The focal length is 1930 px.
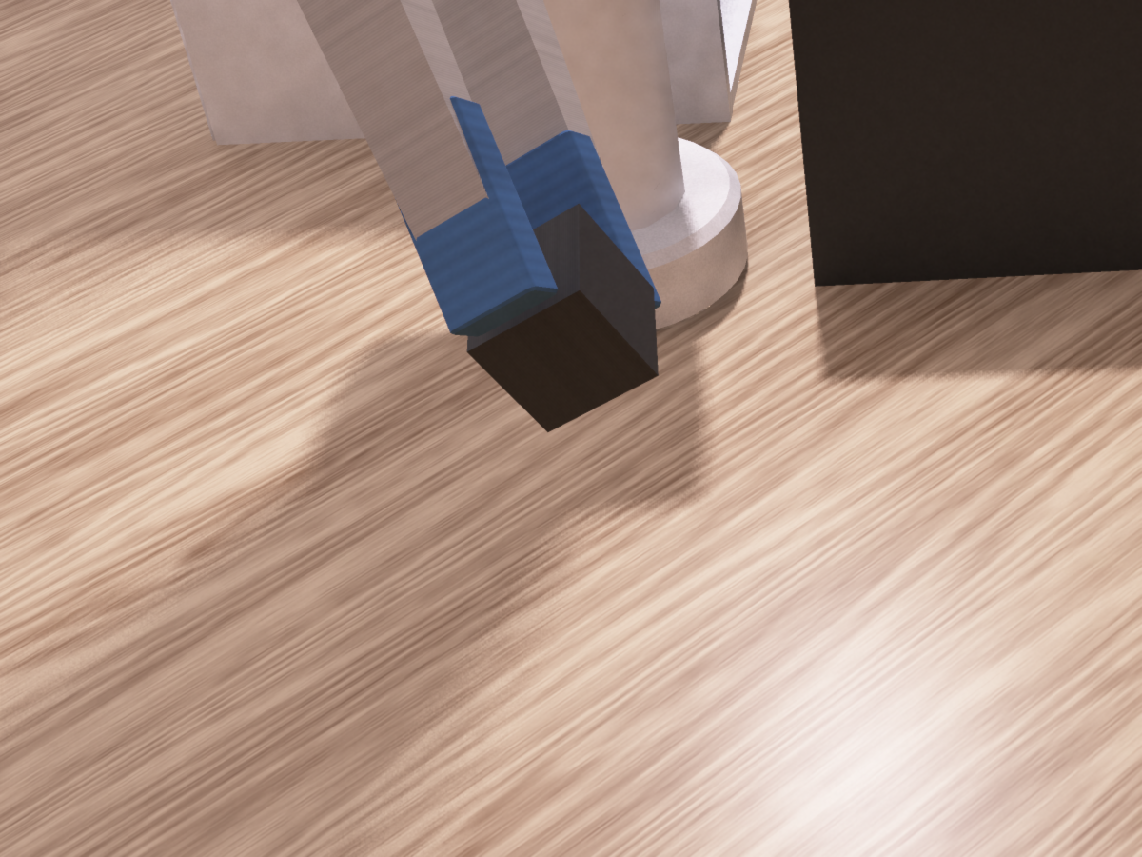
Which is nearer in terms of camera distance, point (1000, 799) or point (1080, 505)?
point (1000, 799)

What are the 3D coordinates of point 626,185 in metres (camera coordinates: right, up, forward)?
(0.021, 0.090, 0.710)

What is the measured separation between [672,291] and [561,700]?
7.54 inches

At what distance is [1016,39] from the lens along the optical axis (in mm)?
662

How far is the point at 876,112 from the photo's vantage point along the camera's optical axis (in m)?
0.69

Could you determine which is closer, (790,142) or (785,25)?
(790,142)

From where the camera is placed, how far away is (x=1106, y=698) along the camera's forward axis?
55.3cm

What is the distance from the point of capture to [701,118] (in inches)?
33.35

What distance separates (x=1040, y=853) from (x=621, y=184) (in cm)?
30.1

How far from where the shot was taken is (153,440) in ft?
2.38

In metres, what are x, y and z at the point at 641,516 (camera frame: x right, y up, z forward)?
(0.024, -0.030, 0.647)

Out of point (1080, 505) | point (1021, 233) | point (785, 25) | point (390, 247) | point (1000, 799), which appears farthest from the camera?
point (785, 25)

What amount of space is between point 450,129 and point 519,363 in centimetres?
4.0

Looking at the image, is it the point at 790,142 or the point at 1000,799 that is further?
the point at 790,142

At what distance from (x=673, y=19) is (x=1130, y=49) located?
0.22m

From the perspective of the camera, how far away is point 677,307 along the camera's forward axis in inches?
28.41

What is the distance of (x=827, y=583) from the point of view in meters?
0.61

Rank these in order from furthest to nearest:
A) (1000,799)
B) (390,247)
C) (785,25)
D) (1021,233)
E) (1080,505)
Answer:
(785,25)
(390,247)
(1021,233)
(1080,505)
(1000,799)

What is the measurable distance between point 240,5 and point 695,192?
24.6 cm

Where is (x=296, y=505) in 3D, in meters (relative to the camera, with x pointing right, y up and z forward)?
(-0.097, -0.027, 0.680)

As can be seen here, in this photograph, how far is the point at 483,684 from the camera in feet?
1.96

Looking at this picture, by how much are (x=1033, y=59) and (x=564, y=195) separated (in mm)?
373

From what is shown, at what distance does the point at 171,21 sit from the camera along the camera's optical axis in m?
1.02
